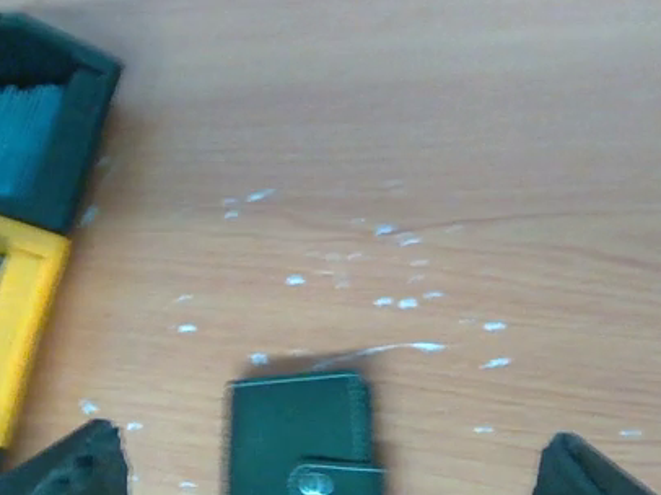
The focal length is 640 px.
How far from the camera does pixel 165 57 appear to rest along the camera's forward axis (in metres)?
0.437

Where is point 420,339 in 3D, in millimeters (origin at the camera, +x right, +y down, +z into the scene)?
(46, 47, 325)

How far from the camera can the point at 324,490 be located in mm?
293

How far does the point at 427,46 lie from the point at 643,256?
17.2 cm

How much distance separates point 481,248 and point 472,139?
64 millimetres

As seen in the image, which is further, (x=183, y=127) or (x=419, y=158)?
(x=183, y=127)

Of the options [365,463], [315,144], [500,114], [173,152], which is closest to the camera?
[365,463]

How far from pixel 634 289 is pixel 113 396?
0.283 metres

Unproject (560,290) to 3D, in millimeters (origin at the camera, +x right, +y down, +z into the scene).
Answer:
(113, 21, 313)

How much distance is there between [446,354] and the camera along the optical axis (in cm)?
31.9

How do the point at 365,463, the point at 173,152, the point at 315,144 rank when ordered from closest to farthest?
the point at 365,463 → the point at 315,144 → the point at 173,152

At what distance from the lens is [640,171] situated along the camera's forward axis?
1.052 ft

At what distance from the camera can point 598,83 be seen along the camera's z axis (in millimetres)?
342

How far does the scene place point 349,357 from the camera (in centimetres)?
33.2

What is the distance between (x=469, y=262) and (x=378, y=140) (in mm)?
91

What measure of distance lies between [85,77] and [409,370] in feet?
0.885

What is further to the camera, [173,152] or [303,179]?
[173,152]

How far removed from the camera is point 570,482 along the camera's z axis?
0.271ft

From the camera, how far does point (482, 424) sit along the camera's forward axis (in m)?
0.304

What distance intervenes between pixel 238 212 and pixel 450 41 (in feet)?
0.531

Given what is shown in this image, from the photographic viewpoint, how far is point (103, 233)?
403 mm

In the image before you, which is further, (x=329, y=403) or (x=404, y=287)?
(x=404, y=287)

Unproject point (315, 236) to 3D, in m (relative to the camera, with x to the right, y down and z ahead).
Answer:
(-0.009, -0.006, 0.360)
